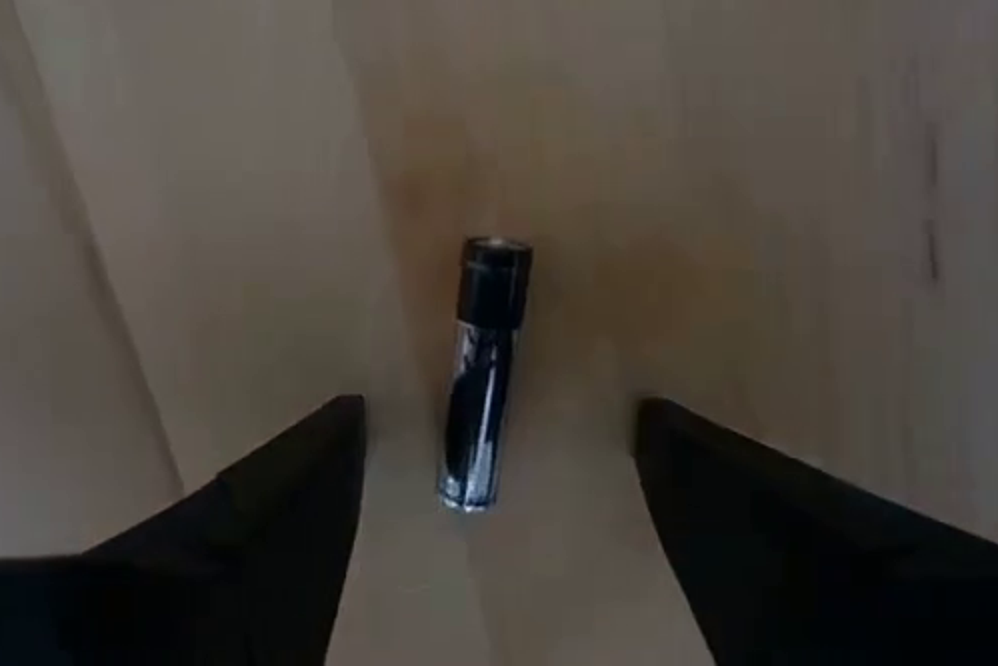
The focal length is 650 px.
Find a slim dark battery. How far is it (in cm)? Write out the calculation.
Location: (483, 371)
Edges: (464, 511), (498, 239)
Span in pixels = √((498 - 464)² + (511 - 239)²) = 274 px
True span ≈ 4.6 cm
Depth = focal length × true span / span in pixels = 650 × 4.6 / 274 = 10.9 cm
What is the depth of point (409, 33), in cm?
9.4
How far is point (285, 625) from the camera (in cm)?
6.9
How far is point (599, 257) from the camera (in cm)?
10.1
